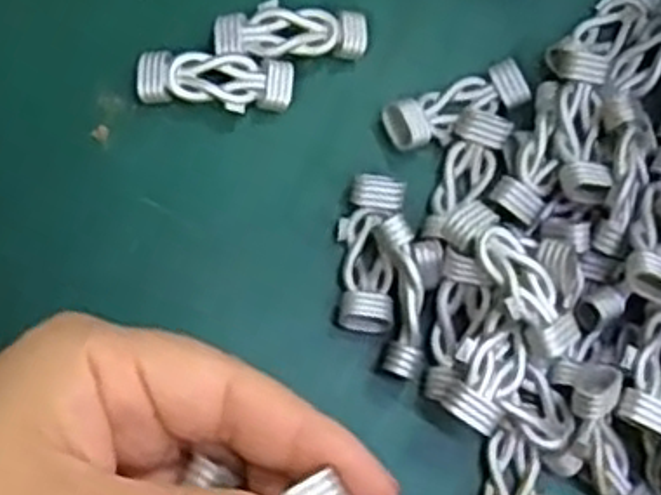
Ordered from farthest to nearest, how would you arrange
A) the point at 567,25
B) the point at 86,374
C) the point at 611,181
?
the point at 567,25
the point at 611,181
the point at 86,374

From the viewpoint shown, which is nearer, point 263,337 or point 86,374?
point 86,374

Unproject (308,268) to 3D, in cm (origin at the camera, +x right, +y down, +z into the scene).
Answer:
(-0.7, 0.6, 28.8)

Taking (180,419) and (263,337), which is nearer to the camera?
(180,419)

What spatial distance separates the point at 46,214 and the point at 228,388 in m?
0.100

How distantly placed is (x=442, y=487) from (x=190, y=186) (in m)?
0.112

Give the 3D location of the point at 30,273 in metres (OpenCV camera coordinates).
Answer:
(-0.088, 0.008, 0.280)

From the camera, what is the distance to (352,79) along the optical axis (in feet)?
0.989

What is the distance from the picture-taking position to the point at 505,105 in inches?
11.75

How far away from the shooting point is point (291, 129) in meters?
0.296

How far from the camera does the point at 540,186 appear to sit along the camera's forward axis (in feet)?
0.938

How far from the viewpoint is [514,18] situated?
0.311 metres

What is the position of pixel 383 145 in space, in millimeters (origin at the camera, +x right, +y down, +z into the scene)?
(16, -31, 297)

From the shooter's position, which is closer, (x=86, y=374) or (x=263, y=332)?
(x=86, y=374)

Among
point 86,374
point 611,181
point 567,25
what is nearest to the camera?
point 86,374

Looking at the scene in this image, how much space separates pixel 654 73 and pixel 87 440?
197 millimetres

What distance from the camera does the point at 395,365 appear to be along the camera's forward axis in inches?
10.77

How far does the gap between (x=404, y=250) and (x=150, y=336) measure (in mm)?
85

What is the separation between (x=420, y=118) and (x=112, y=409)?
130 mm

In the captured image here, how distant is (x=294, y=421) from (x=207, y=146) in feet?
0.358

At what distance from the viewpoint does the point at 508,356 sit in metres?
0.270

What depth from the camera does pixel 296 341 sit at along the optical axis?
0.935 feet

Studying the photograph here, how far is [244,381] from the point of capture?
21.5cm
